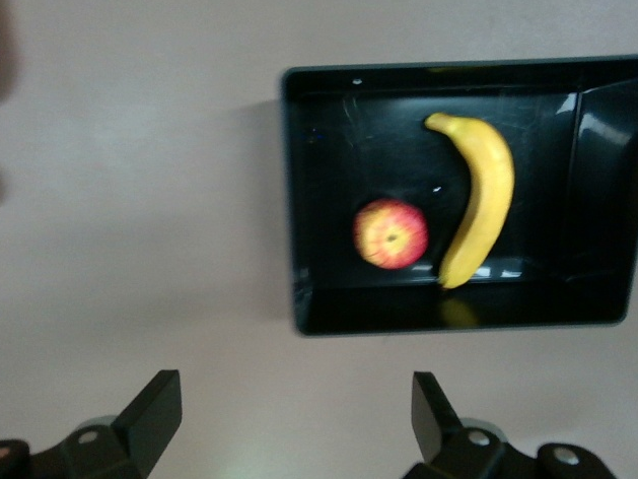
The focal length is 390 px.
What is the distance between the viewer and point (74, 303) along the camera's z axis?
0.480 meters

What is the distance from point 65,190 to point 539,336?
594 millimetres

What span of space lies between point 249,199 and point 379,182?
14.8cm

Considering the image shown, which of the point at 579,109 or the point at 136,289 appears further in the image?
the point at 136,289

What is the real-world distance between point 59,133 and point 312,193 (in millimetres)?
282

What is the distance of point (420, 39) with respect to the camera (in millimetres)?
401

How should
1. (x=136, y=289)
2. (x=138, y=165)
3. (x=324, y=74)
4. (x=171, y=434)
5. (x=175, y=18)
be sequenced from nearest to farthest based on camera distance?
(x=171, y=434), (x=324, y=74), (x=175, y=18), (x=138, y=165), (x=136, y=289)

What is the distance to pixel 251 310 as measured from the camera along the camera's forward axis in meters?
0.482

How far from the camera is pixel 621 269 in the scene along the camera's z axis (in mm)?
374

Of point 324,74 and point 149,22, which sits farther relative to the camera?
point 149,22

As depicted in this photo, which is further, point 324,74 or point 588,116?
point 588,116

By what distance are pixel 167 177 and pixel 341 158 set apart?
0.193 m

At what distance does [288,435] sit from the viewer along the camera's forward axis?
531mm

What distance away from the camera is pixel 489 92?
1.351ft

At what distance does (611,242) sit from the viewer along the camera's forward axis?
1.262 feet

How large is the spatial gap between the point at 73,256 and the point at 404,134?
0.407 metres

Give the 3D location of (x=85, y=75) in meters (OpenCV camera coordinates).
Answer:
(-0.243, -0.171, 0.408)

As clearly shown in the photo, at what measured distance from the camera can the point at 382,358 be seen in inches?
19.73

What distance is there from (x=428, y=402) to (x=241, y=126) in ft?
1.195

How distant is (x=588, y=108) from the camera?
40.4 centimetres

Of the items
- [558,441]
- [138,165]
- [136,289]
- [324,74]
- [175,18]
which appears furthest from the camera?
[558,441]

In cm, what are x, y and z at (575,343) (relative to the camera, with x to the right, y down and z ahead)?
(32.7, 13.2, 49.3)

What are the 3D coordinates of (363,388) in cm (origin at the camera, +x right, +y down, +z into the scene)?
(5.8, 19.5, 51.1)
